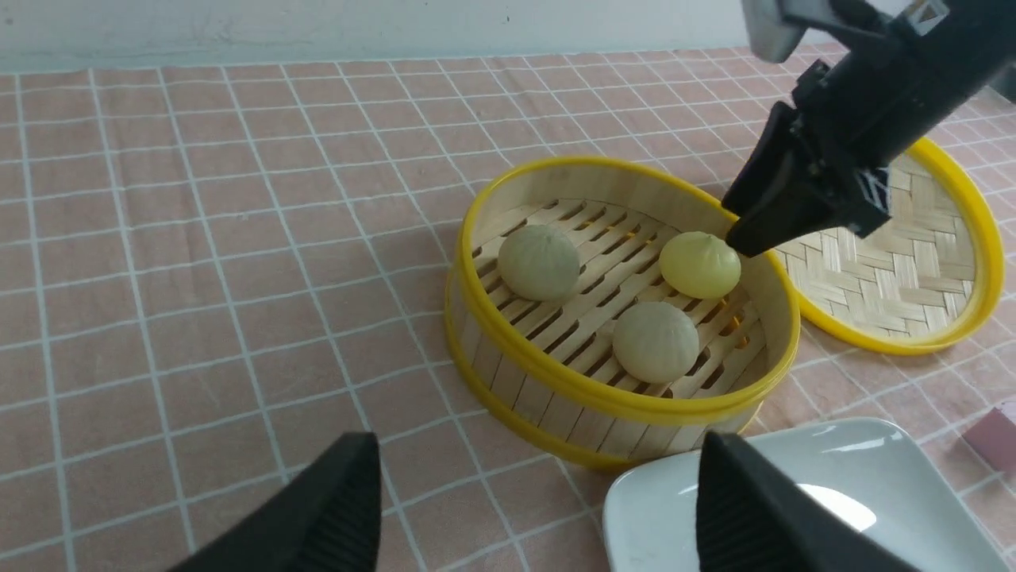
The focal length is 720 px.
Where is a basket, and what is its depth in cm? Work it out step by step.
Pixel: (605, 419)
Endpoints: (454, 259), (784, 377)
Size in the image = sqrt((784 - 454)^2 + (377 - 259)^2) = 350 px
True size ≈ 19.8 cm
Depth = focal length * true size / size in the image = 720 * 19.8 / 350 = 40.7 cm
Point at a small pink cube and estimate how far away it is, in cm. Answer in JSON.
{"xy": [989, 435], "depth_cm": 48.3}
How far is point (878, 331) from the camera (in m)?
0.55
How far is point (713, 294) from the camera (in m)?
0.48
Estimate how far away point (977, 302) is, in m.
0.56
